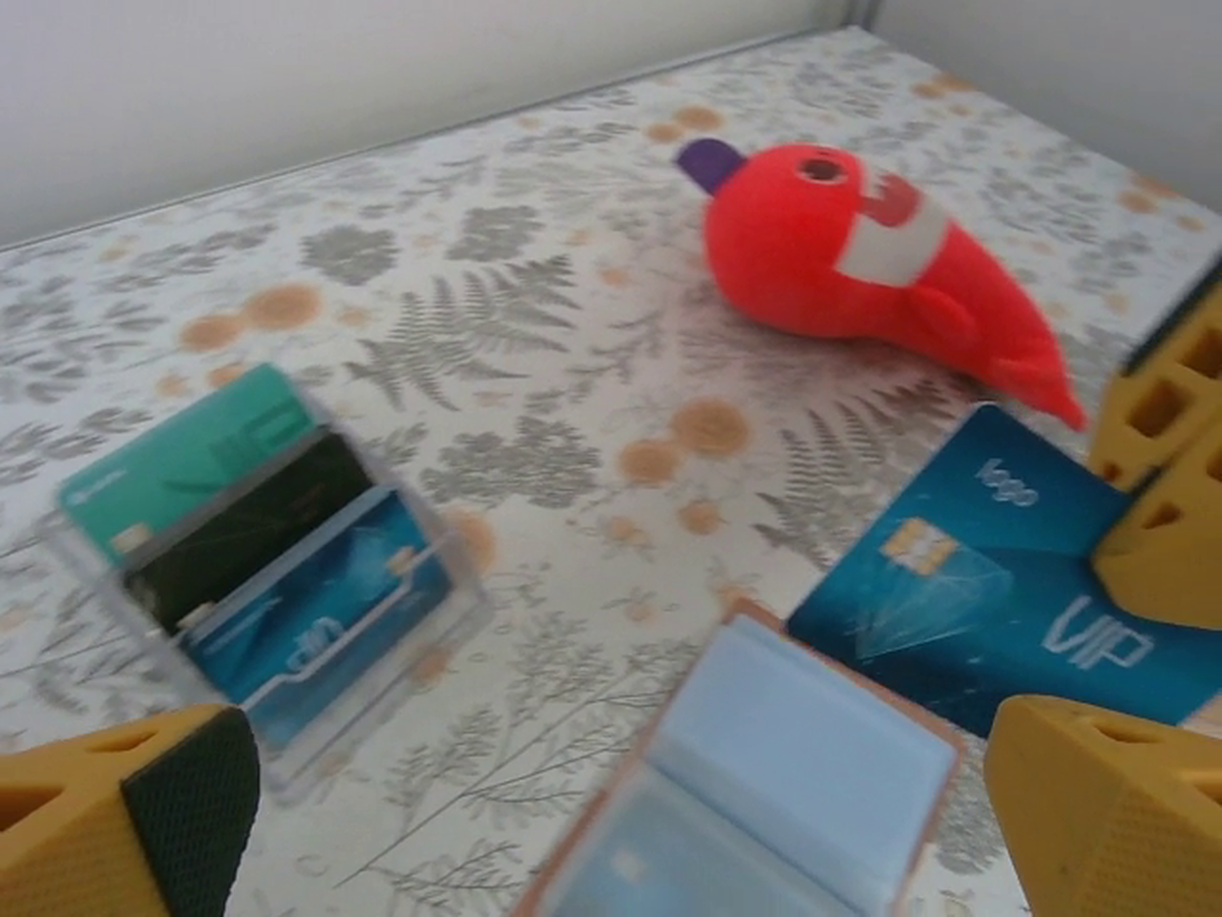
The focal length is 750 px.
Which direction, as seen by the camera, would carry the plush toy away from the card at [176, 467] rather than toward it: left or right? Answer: Right.
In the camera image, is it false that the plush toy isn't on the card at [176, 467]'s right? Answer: Yes.
